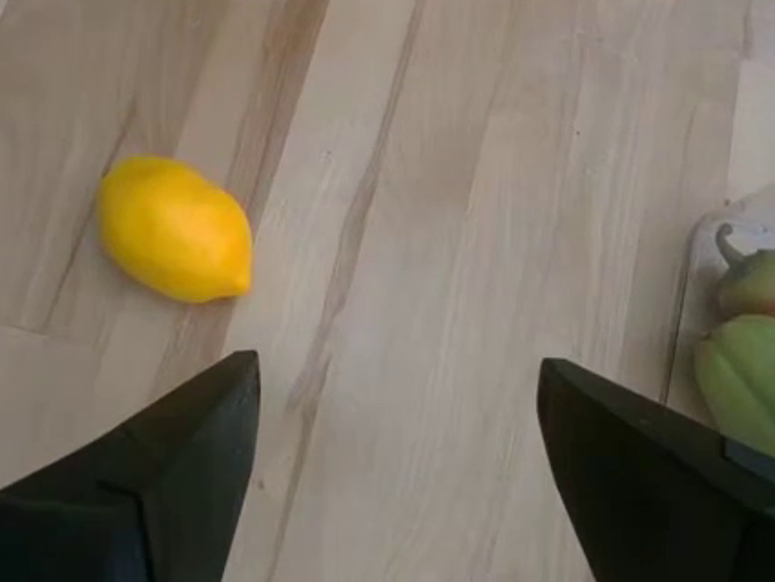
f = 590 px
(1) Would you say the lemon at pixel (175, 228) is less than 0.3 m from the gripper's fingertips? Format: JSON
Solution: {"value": true}
